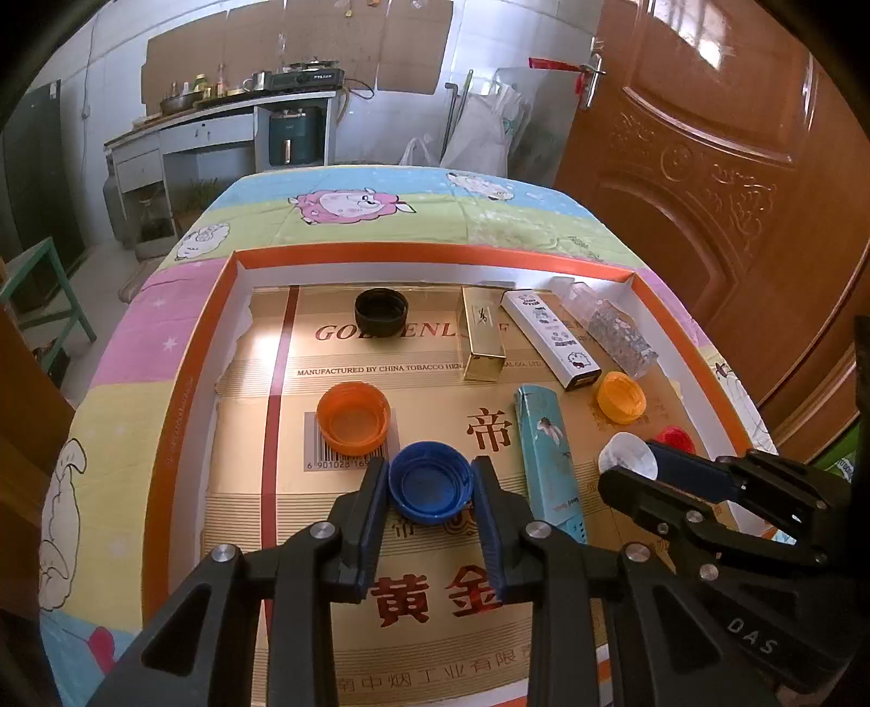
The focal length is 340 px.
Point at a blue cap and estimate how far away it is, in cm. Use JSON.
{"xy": [430, 477], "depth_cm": 12.3}
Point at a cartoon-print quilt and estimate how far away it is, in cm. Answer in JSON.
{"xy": [173, 300], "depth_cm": 17.8}
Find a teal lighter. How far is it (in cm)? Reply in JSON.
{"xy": [554, 499], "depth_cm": 12.0}
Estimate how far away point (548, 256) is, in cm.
21.3
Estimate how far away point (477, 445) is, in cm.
14.4
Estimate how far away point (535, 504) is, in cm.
12.2
